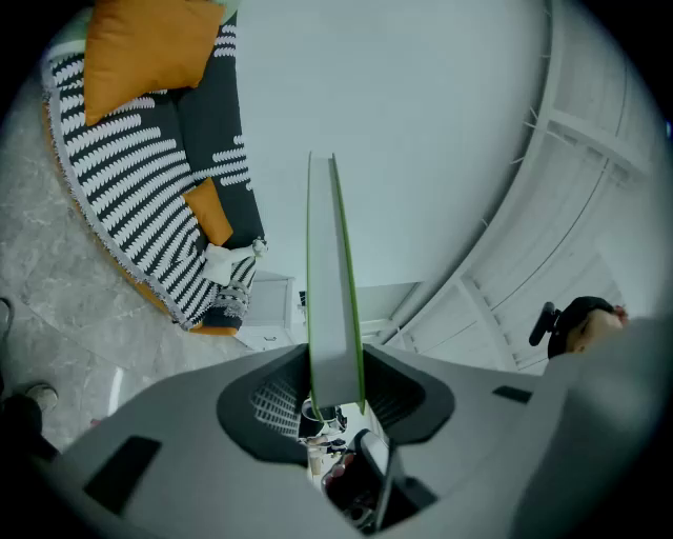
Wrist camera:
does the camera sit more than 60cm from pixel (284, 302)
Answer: yes
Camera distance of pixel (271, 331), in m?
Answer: 1.005m
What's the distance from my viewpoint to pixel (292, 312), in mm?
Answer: 1057mm
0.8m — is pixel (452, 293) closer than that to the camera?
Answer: no
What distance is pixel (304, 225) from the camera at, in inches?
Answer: 31.2in
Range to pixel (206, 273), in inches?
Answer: 21.1in
